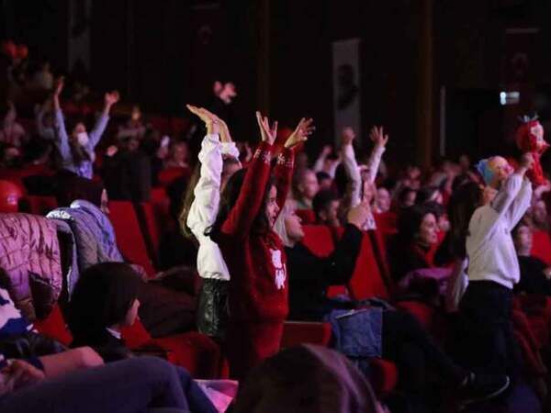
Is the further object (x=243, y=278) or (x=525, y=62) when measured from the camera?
(x=525, y=62)

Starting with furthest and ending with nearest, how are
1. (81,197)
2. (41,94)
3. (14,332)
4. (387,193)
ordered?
(41,94) > (387,193) > (81,197) > (14,332)

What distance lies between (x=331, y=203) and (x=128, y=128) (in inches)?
174

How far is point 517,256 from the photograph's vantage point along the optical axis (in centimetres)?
641

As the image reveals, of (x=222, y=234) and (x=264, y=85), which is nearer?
(x=222, y=234)

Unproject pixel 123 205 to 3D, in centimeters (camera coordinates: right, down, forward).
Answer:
(-72, -1, 616)

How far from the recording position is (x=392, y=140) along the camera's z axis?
557 inches

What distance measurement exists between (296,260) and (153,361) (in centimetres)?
202

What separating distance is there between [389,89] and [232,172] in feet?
31.9

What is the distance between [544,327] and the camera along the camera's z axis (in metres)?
6.60

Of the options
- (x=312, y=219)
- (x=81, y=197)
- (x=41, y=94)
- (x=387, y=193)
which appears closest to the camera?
(x=81, y=197)

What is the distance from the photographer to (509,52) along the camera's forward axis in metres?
15.1

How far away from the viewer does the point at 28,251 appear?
3.64 metres

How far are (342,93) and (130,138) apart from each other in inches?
119

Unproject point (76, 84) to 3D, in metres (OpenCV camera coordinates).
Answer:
(-2.21, -1.35, 14.42)

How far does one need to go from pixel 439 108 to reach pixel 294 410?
1314 cm

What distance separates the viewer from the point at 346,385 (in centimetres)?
177

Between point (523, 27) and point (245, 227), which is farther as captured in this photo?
point (523, 27)

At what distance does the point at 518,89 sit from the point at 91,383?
1285cm

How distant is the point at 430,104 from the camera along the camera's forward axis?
13434 millimetres

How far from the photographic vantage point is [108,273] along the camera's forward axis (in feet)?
10.7

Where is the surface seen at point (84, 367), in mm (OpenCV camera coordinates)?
(-422, 357, 2875)

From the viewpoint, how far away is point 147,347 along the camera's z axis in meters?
4.00
